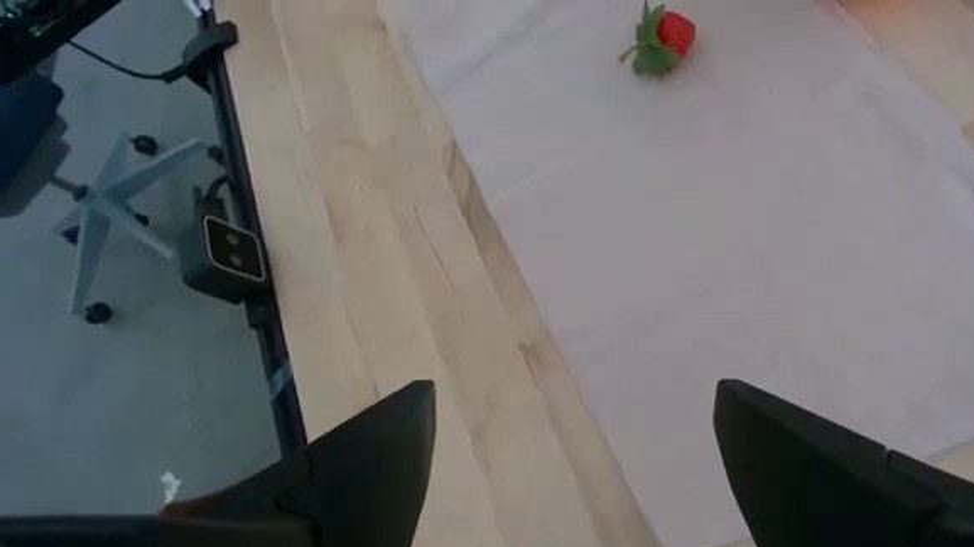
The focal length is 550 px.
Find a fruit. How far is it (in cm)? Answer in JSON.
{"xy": [662, 32], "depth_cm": 31.5}
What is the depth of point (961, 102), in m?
0.276
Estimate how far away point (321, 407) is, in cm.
35.1
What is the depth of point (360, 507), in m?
0.069
